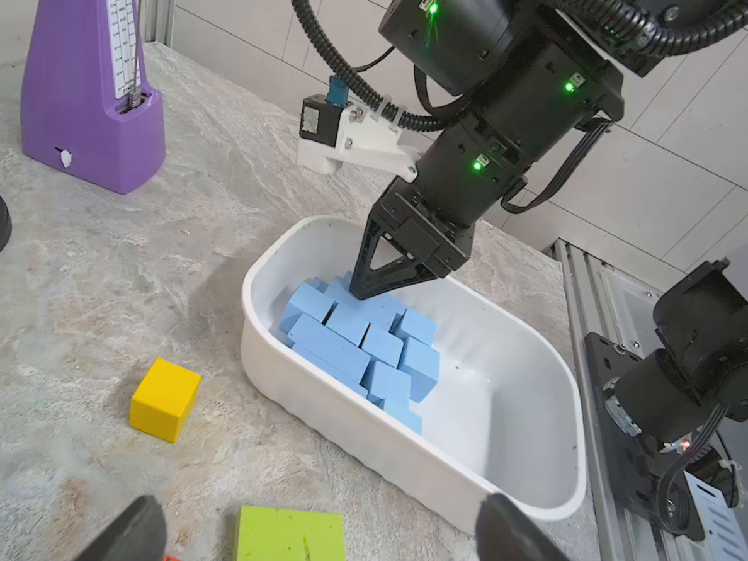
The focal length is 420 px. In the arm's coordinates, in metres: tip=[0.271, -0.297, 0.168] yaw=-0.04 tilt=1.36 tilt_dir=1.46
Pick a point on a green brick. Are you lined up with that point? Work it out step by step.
Green brick: at (289, 546)
Spot straight below the gripper: below the picture
Error right in the picture ~ 0.025 m
Error up in the picture ~ 0.042 m
Picture right, in the arm's axes = (cos(yaw), sin(yaw)) = (cos(-0.04), sin(-0.04)) = (0.999, -0.040)
Picture up, in the arm's axes = (-sin(yaw), cos(yaw)) = (0.040, 0.999)
Move = error right * picture right + error up * picture up = 0.025 * (0.999, -0.040) + 0.042 * (0.040, 0.999) = (0.027, 0.041) m
New position = tip + move = (0.271, -0.297) + (0.027, 0.041) = (0.298, -0.256) m
Length of the move = sqrt(0.027**2 + 0.041**2) = 0.049 m
Lined up (within 0.02 m)? 0.049 >= 0.02, so no
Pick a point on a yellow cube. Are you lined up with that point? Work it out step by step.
Yellow cube: at (165, 398)
Spot straight below the gripper: below the picture
Error right in the picture ~ -0.054 m
Error up in the picture ~ 0.098 m
Picture right, in the arm's axes = (cos(yaw), sin(yaw)) = (cos(-0.04), sin(-0.04)) = (0.999, -0.040)
Picture up, in the arm's axes = (-sin(yaw), cos(yaw)) = (0.040, 0.999)
Move = error right * picture right + error up * picture up = -0.054 * (0.999, -0.040) + 0.098 * (0.040, 0.999) = (-0.050, 0.100) m
New position = tip + move = (0.271, -0.297) + (-0.050, 0.100) = (0.221, -0.197) m
Length of the move = sqrt((-0.050)**2 + 0.100**2) = 0.112 m
Lined up (within 0.02 m)? 0.112 >= 0.02, so no
